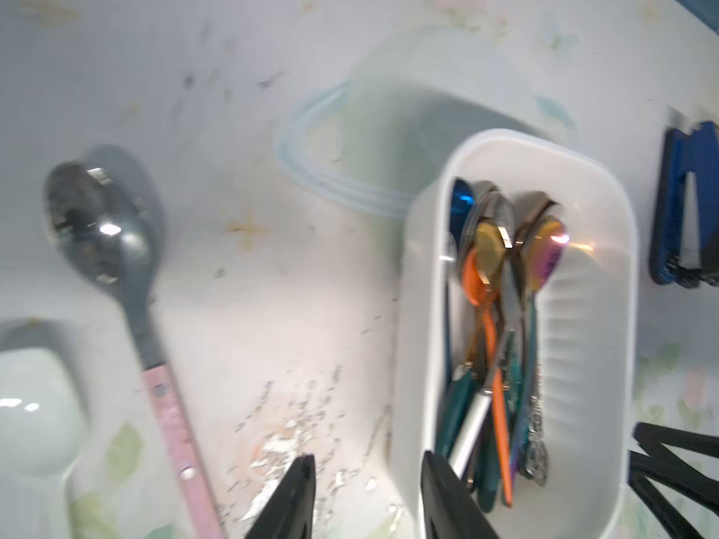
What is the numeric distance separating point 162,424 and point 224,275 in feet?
0.270

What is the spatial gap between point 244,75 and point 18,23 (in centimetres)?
10.3

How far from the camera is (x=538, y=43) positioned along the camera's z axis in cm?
27.0

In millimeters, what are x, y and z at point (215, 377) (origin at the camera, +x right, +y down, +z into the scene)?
(-85, 60, 180)

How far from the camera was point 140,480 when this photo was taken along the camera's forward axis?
16.5 centimetres

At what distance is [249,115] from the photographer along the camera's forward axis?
193 millimetres

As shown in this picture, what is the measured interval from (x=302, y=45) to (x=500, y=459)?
0.988 feet

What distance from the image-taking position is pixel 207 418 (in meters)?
0.177

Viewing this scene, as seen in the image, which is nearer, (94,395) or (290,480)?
(290,480)

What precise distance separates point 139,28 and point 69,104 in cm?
5.4

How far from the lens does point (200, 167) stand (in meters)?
0.183

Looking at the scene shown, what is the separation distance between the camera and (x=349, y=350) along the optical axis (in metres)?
0.206

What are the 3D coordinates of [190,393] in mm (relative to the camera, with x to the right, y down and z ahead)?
(-97, 67, 175)

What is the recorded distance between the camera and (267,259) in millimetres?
192

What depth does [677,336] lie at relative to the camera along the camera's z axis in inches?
12.69

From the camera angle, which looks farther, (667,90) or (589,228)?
(667,90)
